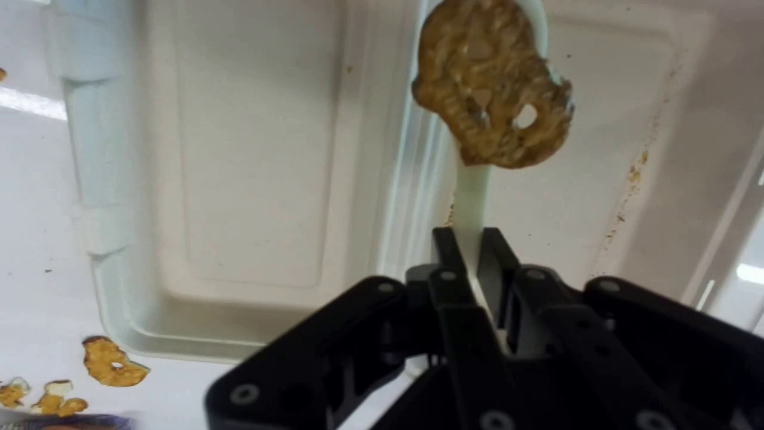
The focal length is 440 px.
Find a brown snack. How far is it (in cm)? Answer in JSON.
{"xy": [501, 77], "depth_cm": 13.5}
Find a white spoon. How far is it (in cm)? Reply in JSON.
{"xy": [471, 203], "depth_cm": 16.3}
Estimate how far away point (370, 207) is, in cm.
24.4
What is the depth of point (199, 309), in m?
0.26
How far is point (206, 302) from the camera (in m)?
0.26
